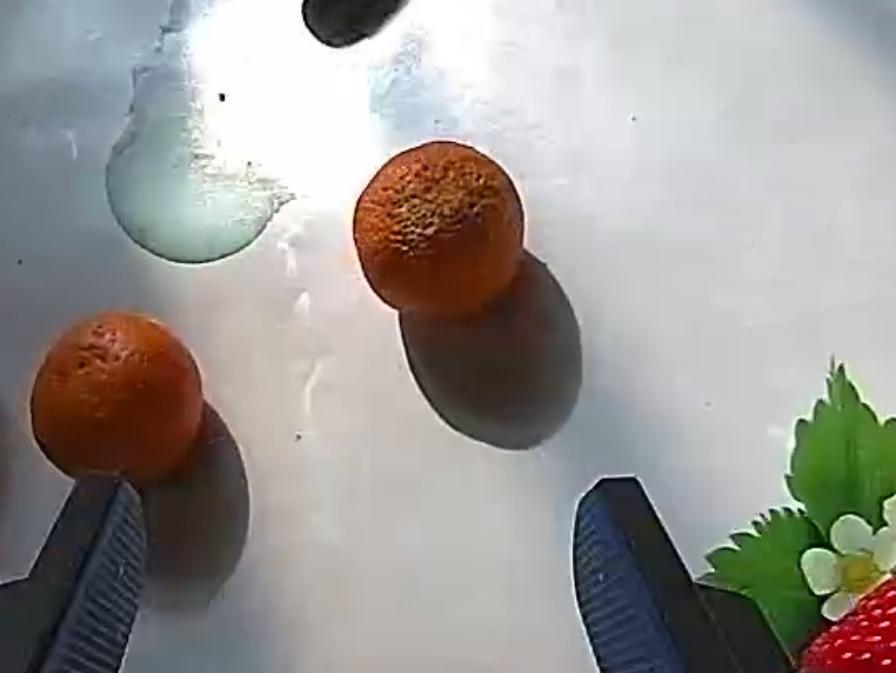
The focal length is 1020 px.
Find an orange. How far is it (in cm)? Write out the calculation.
Location: (437, 227)
Opposite edges: (438, 142), (438, 315)
Apparent size = 315 - 142 = 173 px
True size ~ 3.1 cm
Depth = focal length * true size / apparent size = 1020 * 3.1 / 173 = 18.3 cm
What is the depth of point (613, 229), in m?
0.19
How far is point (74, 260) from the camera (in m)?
0.23
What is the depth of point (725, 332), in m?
0.17
